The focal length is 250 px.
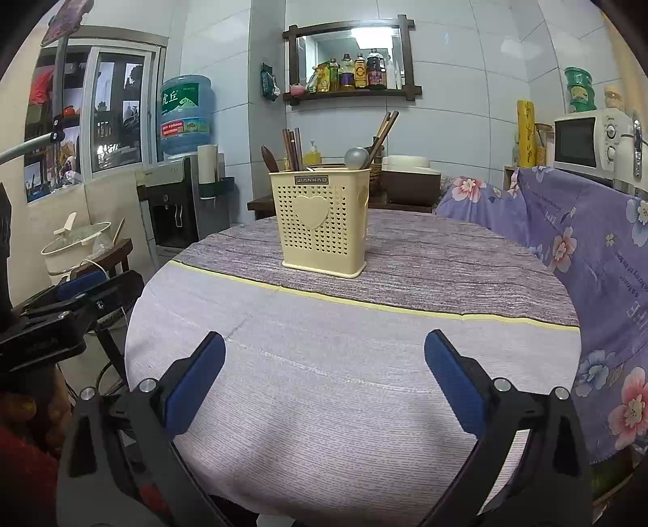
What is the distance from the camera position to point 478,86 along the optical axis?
3.007 feet

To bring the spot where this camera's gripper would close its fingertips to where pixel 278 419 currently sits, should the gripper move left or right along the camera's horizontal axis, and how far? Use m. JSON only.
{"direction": "left", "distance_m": 0.036}

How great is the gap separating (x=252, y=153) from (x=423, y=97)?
0.95 m

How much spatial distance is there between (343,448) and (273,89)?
136.4cm

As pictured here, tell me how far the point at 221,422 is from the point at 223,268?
1.003 ft

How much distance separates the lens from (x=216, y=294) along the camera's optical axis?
0.33 metres

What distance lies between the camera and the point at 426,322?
25.6cm

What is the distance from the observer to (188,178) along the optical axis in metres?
0.89

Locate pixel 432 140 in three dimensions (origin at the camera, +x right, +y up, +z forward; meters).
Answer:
(0.586, 0.654, 1.144)

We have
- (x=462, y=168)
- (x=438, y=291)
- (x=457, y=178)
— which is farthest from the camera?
(x=462, y=168)

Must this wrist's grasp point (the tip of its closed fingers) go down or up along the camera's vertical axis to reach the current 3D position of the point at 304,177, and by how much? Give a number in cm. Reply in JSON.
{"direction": "up", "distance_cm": 15.3}

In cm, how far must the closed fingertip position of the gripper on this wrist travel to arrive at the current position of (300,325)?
14.6

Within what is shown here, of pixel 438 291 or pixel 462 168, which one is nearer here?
pixel 438 291

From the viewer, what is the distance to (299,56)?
3.675ft

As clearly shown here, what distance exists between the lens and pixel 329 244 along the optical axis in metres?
0.36

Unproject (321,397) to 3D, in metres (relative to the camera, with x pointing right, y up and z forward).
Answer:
(-0.002, -0.109, 0.178)

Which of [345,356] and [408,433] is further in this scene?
[345,356]

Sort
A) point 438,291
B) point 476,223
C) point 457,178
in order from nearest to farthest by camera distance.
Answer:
point 438,291, point 476,223, point 457,178

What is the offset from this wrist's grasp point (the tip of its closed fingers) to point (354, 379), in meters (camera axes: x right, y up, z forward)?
(0.024, -0.064, 0.065)

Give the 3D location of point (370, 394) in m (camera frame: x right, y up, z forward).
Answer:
(0.037, -0.106, 0.177)

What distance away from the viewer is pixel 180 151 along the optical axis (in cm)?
92.3

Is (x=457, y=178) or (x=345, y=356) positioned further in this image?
(x=457, y=178)

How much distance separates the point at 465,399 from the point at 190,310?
0.33 meters

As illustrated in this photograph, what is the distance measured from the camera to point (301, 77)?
1.19 metres

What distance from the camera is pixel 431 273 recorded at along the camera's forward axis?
0.36 meters

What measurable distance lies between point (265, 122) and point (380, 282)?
1.15 metres

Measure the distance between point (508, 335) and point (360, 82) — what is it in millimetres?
1320
